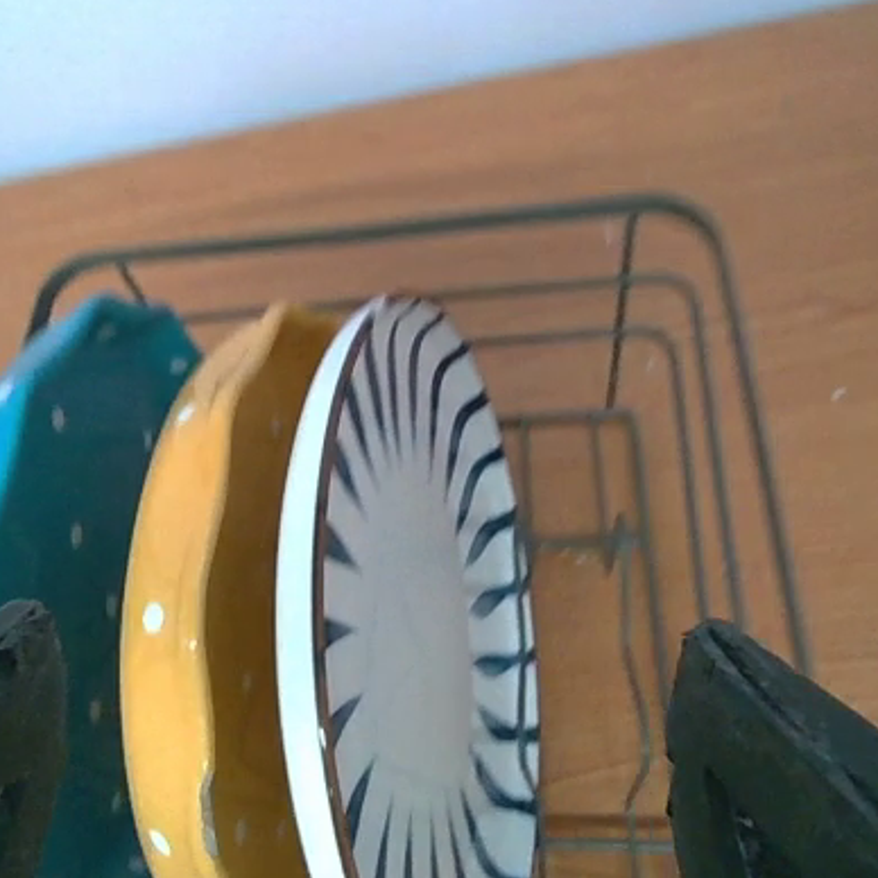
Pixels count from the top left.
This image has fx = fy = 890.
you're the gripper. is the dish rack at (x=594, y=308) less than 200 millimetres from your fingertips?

No.

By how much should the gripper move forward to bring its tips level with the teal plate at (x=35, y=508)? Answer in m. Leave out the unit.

0.11

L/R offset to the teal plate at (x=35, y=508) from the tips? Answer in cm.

9 to the left

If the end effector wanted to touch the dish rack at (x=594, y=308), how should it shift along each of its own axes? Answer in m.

0.11 to the right, 0.11 down, 0.32 forward

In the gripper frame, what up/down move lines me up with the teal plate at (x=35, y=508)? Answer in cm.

7 down

